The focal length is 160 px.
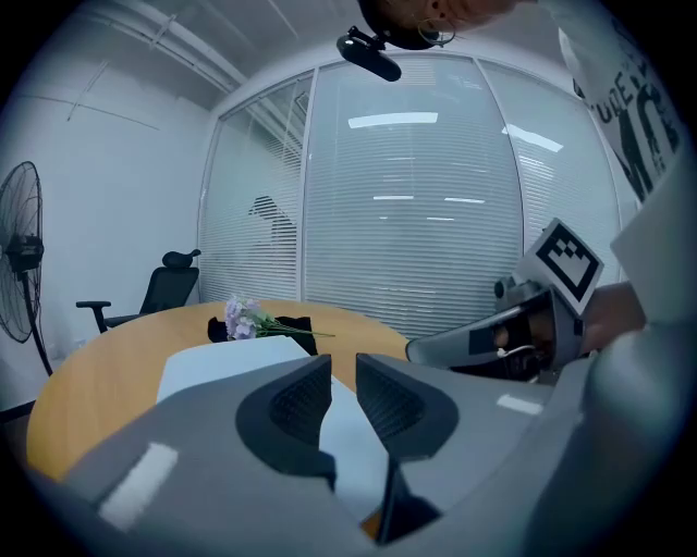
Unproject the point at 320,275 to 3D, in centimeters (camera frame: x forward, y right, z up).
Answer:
(84.0, -12.2, -0.3)

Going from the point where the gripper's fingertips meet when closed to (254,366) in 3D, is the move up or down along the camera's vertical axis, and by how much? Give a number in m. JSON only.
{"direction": "down", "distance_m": 0.105}

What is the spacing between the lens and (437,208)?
645 millimetres

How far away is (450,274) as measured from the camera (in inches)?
25.85

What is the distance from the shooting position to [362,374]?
87 mm

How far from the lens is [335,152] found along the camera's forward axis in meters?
0.745

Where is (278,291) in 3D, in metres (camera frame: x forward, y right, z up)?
(0.913, -0.384, -0.092)

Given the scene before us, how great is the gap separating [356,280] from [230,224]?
0.976 m

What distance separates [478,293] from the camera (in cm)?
62.0

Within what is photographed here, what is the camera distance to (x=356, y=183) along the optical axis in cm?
73.5

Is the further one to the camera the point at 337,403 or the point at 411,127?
the point at 411,127

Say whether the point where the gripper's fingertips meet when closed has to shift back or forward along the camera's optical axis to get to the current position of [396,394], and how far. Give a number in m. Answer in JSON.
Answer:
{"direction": "back", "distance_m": 0.053}

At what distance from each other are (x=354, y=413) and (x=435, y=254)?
2.260ft

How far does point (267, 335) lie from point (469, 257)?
0.825m

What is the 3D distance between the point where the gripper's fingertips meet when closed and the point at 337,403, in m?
0.137

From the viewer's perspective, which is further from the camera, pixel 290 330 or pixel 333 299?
pixel 333 299

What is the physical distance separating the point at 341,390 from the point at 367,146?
3.143ft

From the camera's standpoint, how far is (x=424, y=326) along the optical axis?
0.707 metres

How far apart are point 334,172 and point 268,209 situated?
1.459ft

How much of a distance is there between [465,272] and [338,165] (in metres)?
0.801

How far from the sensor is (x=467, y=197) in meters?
0.596

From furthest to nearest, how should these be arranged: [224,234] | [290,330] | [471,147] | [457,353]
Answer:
[224,234]
[471,147]
[290,330]
[457,353]

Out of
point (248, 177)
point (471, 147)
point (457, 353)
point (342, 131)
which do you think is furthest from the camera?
point (248, 177)

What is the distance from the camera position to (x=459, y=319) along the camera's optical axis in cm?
65.5

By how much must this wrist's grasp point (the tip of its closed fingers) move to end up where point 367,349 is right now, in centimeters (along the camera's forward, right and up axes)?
(30.3, 5.4, -14.6)

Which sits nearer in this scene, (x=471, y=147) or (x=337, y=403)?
(x=337, y=403)

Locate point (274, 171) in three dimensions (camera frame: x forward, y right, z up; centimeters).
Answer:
(85.8, -42.1, 63.4)
